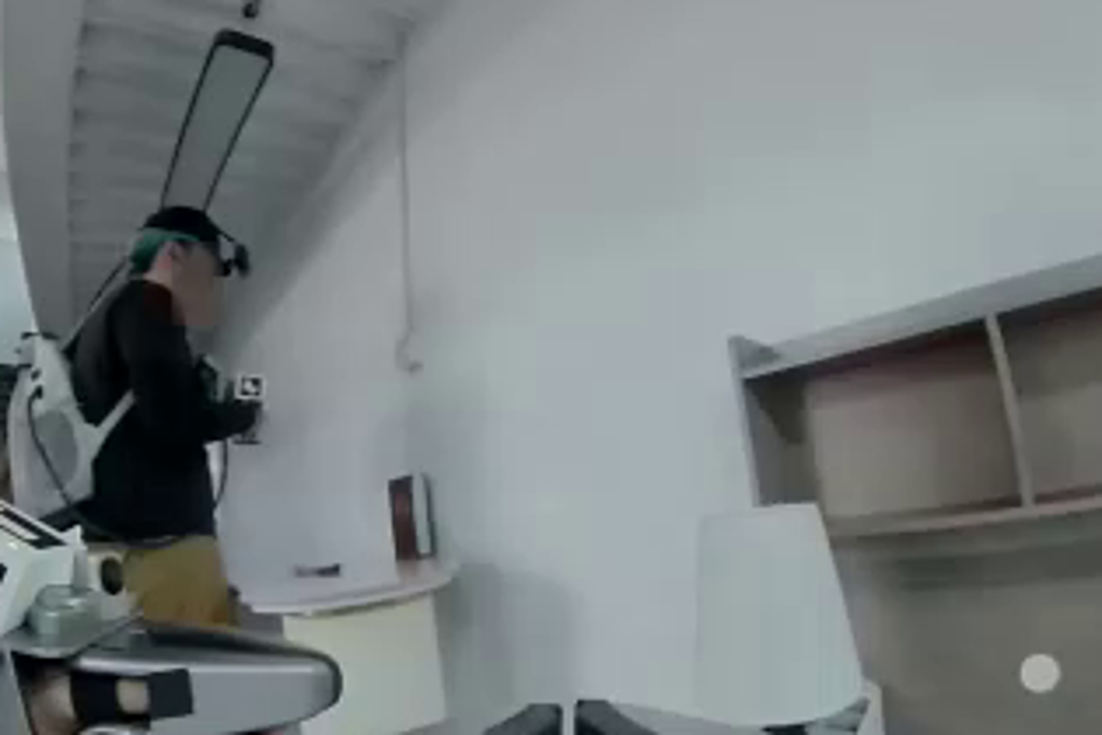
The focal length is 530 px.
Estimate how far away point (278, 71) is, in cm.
174.2
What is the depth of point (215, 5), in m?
1.361
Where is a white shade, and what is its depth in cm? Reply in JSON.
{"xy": [774, 645], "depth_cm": 41.0}
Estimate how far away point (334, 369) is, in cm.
195.5
